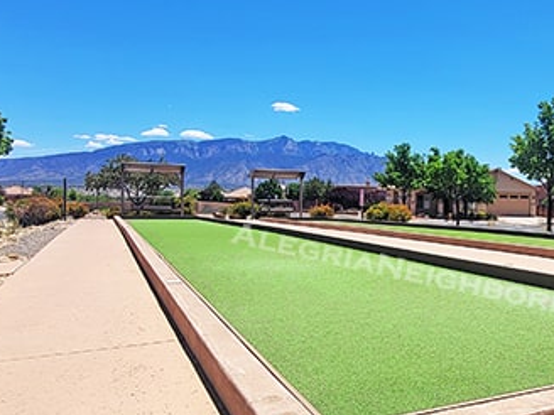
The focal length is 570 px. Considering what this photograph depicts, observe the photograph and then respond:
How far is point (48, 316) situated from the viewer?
6.94 meters

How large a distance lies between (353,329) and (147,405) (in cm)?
185

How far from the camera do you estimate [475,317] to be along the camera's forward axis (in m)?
5.32

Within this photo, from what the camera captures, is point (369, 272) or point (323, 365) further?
point (369, 272)

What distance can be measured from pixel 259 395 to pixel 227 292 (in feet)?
14.2

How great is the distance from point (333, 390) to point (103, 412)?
1.40 meters

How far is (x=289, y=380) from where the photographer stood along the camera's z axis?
3.61 metres

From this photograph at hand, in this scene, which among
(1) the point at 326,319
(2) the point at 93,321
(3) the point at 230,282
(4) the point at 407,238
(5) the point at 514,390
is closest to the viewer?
(5) the point at 514,390

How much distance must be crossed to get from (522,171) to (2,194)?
75523 mm

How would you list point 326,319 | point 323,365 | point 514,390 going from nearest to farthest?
point 514,390 → point 323,365 → point 326,319

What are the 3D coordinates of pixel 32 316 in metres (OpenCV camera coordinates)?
(-2.52, 1.18, 6.97)

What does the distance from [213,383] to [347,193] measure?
5849cm

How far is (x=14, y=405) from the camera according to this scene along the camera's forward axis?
13.2ft

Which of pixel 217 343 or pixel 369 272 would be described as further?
pixel 369 272

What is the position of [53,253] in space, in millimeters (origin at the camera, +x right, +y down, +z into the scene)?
(-4752, 1039, 14225)

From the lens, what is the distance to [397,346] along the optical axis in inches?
169

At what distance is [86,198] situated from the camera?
224 feet

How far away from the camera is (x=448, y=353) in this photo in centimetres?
403

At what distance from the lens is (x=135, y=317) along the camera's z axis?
664 cm

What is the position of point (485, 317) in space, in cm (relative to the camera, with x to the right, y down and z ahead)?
(206, 110, 531)

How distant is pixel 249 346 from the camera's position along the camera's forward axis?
431 cm

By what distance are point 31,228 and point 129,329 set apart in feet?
78.7

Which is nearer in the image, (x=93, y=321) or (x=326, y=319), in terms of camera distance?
(x=326, y=319)
